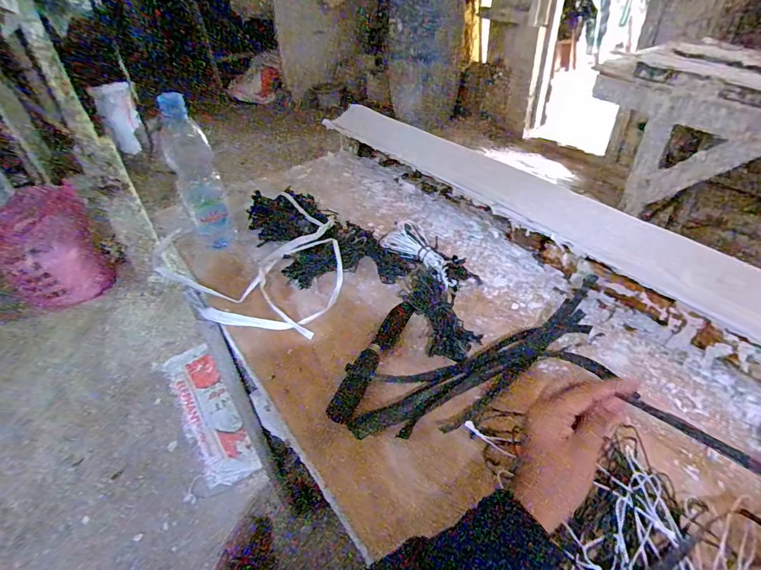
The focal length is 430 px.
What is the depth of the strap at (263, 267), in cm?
63.8
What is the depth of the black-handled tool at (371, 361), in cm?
52.1
